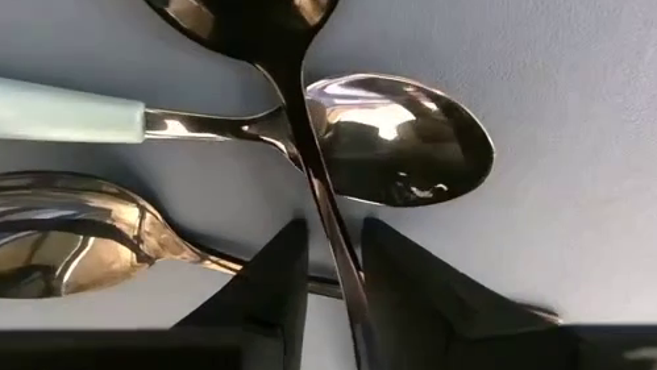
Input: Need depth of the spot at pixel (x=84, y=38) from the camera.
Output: 7.3 cm.
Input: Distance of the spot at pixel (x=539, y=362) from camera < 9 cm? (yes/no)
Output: yes
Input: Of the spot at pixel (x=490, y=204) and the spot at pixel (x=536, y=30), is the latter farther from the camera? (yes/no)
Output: no
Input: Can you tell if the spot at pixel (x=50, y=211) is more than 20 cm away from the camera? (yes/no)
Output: no
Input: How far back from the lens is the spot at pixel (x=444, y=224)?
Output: Estimated at 10.0 cm.
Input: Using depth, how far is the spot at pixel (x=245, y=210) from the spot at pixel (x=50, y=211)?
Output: About 4.2 cm, straight-line.
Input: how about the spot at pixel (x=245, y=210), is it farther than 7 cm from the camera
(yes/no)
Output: yes
